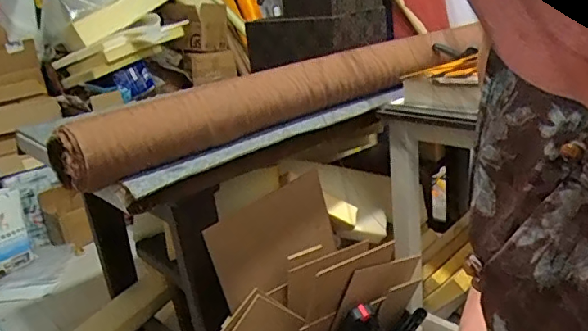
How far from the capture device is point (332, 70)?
113.8 centimetres

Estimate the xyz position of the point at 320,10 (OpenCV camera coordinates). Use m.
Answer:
(0.076, -0.445, 1.465)

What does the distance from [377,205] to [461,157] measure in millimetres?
492

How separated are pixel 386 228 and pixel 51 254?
1.556 metres

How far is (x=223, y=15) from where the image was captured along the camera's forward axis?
9.279ft

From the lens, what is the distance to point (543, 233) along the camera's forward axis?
0.242m

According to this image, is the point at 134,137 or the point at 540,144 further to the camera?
the point at 134,137

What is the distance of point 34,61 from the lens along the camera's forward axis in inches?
91.32

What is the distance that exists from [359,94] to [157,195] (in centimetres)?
56.4

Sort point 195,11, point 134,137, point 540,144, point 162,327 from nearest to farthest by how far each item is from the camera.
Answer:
point 540,144
point 134,137
point 162,327
point 195,11

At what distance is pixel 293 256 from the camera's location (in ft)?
3.683

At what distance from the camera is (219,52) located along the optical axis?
8.973 feet

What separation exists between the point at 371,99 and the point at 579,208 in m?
0.993

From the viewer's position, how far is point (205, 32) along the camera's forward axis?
2.686 meters

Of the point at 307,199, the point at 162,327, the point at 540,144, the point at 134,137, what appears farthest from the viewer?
the point at 162,327

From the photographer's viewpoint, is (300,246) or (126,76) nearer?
(300,246)

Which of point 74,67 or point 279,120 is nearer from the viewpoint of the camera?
point 279,120

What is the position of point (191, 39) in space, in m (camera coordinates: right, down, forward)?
(-0.521, -0.637, 2.590)

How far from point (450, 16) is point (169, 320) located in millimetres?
1784

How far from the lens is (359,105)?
119.2cm

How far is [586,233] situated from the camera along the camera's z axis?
23.3 centimetres

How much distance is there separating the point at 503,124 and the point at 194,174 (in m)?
0.696

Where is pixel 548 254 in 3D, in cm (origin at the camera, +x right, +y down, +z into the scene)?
(11.8, 4.1, 23.8)
